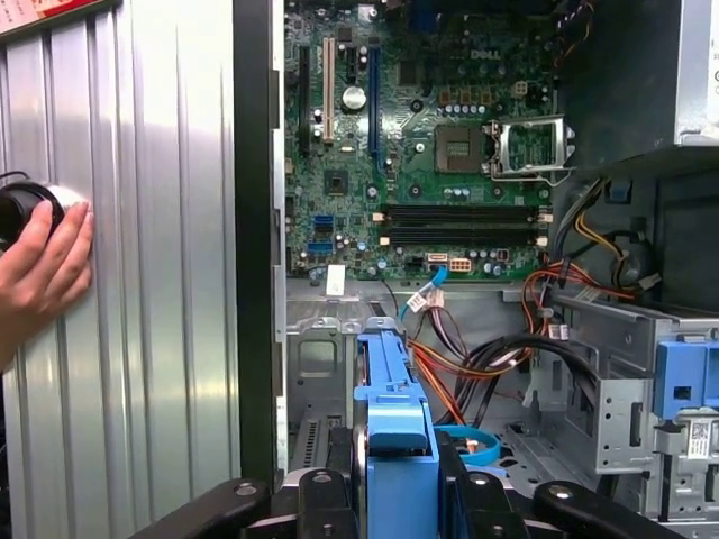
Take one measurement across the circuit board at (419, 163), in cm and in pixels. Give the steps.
True size ≈ 21.8 cm
Opposite edges: (418, 277), (421, 32)
Size in the image = √((421 − 418)² + (277 − 32)²) = 245 px
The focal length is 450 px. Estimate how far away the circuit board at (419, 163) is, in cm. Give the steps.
Distance from the camera = focal length × true size / size in the image = 450 × 21.8 / 245 = 40.0 cm
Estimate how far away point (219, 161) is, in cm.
40.9
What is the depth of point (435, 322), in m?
0.399
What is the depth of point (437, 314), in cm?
40.1
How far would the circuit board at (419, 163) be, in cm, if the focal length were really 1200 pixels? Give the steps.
Distance from the camera = focal length × true size / size in the image = 1200 × 21.8 / 245 = 106.8 cm
